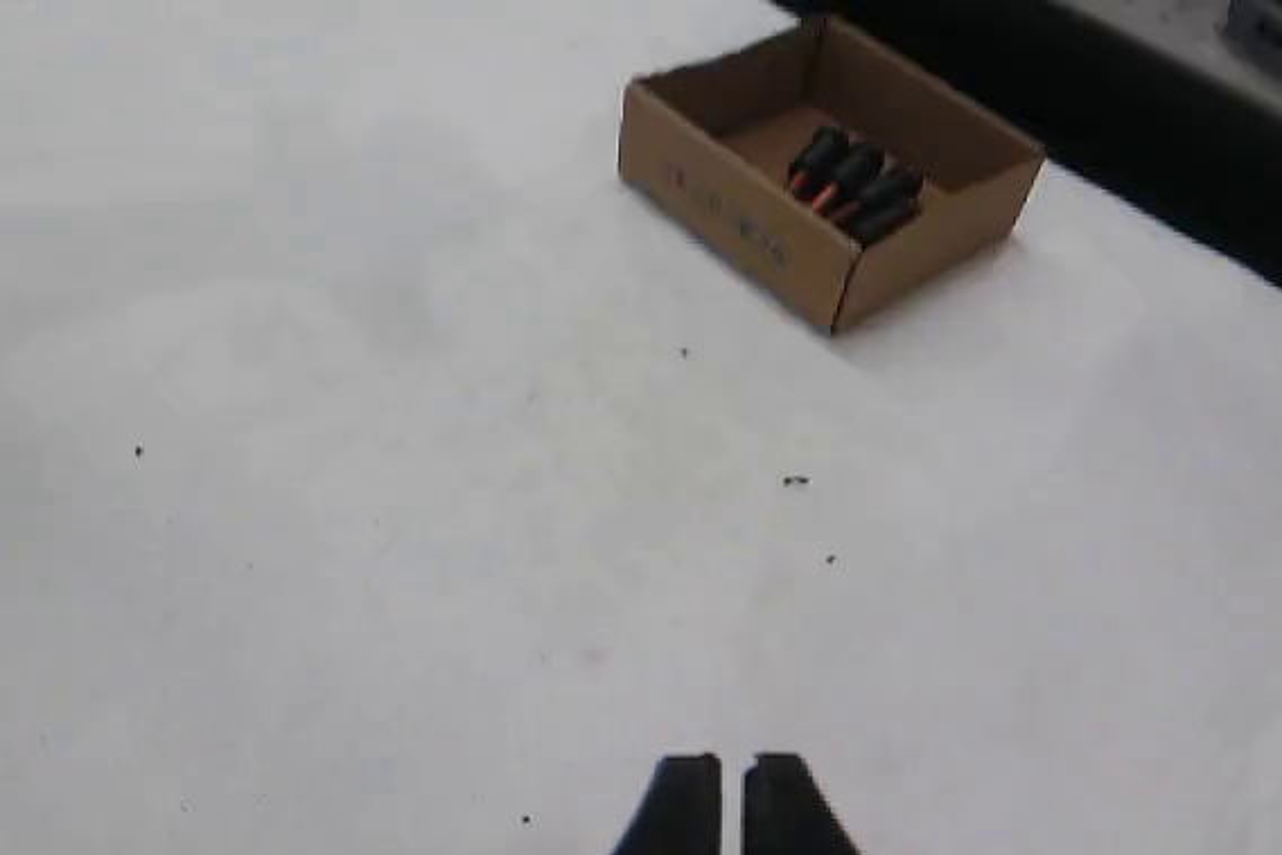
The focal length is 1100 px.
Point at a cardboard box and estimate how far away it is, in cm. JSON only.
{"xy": [709, 107], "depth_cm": 52.3}
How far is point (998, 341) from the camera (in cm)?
47.3
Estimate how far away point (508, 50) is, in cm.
53.9
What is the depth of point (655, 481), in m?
0.399
